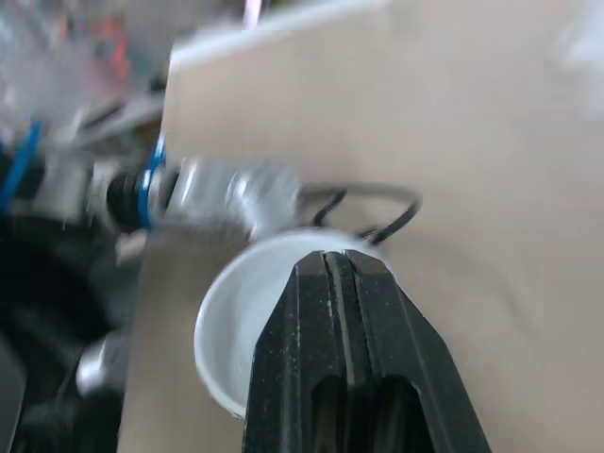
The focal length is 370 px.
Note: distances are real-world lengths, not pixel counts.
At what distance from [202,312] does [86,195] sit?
0.245 meters

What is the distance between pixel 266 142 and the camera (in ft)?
1.296

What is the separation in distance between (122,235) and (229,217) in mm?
122

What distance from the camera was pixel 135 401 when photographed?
264 millimetres

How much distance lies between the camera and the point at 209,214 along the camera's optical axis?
26.9 centimetres

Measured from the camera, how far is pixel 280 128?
1.323 ft

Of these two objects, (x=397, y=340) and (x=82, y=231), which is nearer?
(x=397, y=340)

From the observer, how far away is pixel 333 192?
32.7 cm

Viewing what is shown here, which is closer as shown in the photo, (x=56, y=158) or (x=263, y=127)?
(x=56, y=158)

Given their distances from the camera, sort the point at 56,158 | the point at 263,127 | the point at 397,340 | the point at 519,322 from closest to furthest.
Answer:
the point at 397,340 → the point at 519,322 → the point at 56,158 → the point at 263,127

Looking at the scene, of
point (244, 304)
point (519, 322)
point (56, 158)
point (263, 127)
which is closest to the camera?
point (244, 304)

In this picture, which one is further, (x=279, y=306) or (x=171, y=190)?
(x=171, y=190)

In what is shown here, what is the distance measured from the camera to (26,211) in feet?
0.983

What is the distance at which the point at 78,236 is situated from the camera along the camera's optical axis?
1.082ft

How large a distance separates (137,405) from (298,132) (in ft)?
0.936

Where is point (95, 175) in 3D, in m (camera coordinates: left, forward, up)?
(0.171, 0.302, 0.043)

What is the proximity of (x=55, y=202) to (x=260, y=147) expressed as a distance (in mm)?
193

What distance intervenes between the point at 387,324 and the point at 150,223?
0.267 meters

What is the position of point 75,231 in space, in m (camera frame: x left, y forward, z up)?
(0.200, 0.323, -0.003)

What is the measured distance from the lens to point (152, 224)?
0.293 metres

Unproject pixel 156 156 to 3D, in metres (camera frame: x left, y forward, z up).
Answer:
(0.117, 0.294, 0.057)

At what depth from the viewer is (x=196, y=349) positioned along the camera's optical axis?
117mm
